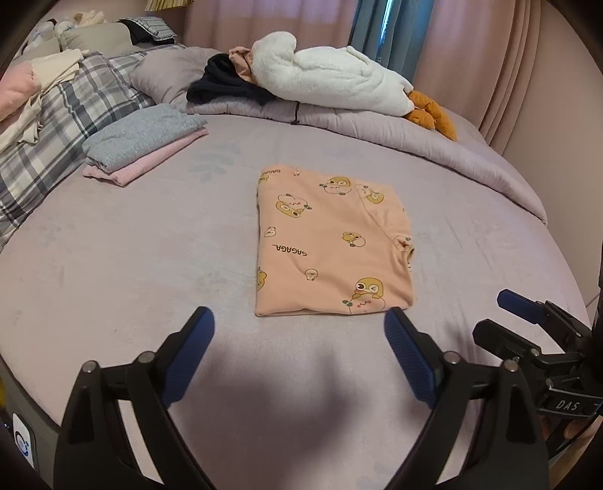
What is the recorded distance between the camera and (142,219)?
0.251 m

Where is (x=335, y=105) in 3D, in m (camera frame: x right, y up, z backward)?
(0.087, 0.356, -0.500)

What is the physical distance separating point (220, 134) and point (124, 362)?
1.525 feet

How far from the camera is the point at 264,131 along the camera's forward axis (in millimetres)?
482

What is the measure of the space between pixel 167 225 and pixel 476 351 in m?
0.403

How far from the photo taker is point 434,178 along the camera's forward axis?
0.473m

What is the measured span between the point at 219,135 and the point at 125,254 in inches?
13.48

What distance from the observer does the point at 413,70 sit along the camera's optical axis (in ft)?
2.894

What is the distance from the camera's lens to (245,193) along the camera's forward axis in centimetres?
31.6

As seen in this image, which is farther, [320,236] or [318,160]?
[318,160]

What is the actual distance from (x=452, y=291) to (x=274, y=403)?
9.68 inches

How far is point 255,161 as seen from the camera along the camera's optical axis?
0.381 meters

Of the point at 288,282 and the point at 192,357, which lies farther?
the point at 288,282

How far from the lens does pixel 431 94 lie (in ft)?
3.144

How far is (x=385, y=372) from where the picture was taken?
0.174m

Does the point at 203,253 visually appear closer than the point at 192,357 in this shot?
No

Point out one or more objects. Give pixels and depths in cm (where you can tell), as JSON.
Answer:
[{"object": "plaid pillow", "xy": [57, 151]}, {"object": "bed sheet", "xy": [151, 264], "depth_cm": 21.3}, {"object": "rolled quilt", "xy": [415, 140], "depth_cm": 51.1}, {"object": "white plush toy", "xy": [324, 79], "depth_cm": 43.0}, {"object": "peach printed garment", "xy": [332, 245], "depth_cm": 23.4}]

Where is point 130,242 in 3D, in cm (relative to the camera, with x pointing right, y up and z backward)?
(-20.5, 0.5, -22.4)
